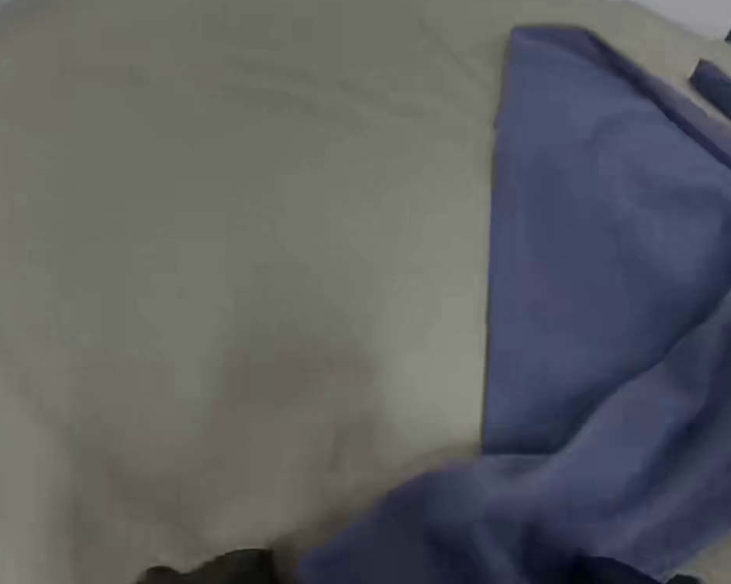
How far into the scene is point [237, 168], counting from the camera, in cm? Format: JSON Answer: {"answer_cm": 18.4}
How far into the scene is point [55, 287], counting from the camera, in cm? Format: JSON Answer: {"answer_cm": 14.5}
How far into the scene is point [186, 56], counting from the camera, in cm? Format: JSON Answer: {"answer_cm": 27.1}
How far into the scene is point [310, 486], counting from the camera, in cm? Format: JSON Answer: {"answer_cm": 10.6}
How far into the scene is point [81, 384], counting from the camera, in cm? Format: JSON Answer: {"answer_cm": 12.1}
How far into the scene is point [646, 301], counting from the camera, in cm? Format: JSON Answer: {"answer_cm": 15.4}
